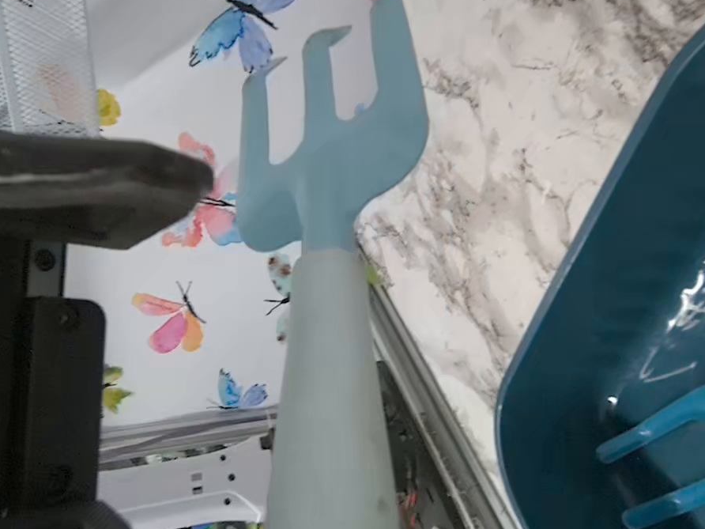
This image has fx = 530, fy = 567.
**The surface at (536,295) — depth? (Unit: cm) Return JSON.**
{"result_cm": 35.6}

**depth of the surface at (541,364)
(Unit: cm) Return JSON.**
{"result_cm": 26.9}

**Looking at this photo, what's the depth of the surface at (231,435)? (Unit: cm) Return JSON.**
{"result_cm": 79.1}

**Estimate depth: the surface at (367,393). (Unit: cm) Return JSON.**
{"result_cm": 9.5}

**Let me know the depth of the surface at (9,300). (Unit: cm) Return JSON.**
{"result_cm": 11.9}

